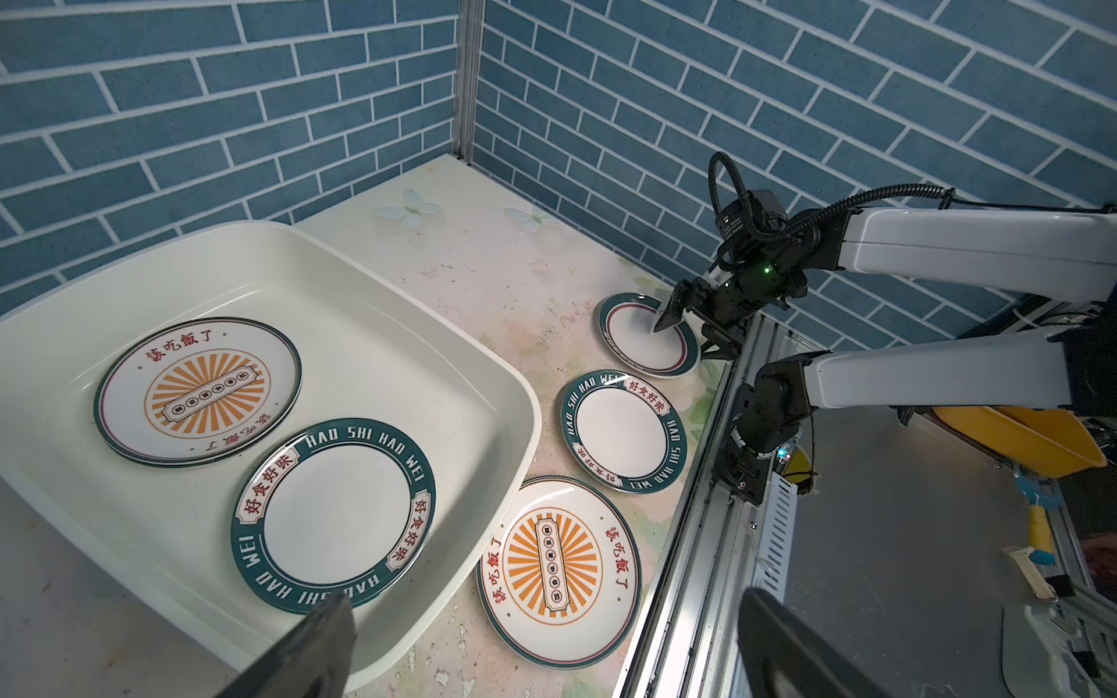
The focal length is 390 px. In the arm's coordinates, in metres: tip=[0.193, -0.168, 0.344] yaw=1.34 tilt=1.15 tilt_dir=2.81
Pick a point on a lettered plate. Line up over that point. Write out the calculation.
Lettered plate: pixel (560, 561)
Going straight down, the gripper lands at: (458, 683)
Error right in the picture ~ 0.097 m
Error up in the picture ~ 0.101 m
Picture right, in the arm's axes = (cos(yaw), sin(yaw)) = (cos(1.34), sin(1.34)) = (0.229, 0.973)
Picture up, in the arm's axes = (-sin(yaw), cos(yaw)) = (-0.973, 0.229)
Move = error right * picture right + error up * picture up = 0.097 * (0.229, 0.973) + 0.101 * (-0.973, 0.229) = (-0.076, 0.118) m
Target = tip + move = (0.193, -0.168) + (-0.076, 0.118) = (0.117, -0.050) m
Length of the move = sqrt((-0.076)**2 + 0.118**2) = 0.140 m
Lined up already (within 0.02 m)? 0.140 >= 0.02, so no
